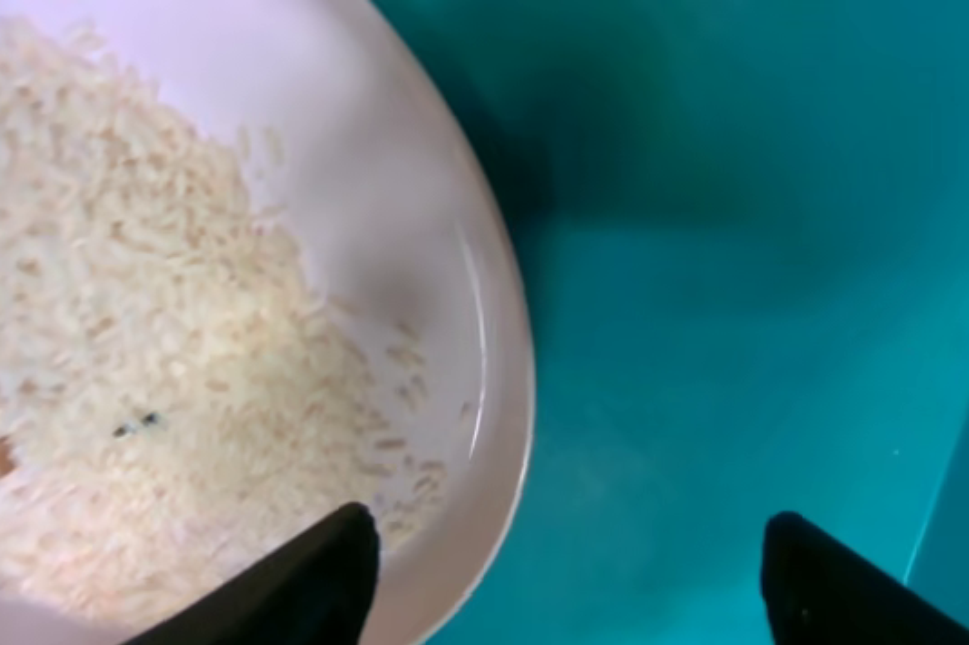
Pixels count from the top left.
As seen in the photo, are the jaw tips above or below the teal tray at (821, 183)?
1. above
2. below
2. below
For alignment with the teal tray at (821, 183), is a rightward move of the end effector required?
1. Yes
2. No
1. Yes
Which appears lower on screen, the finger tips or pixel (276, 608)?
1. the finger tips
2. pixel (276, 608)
2. pixel (276, 608)
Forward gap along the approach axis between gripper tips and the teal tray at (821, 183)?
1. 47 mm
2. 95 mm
1. 47 mm
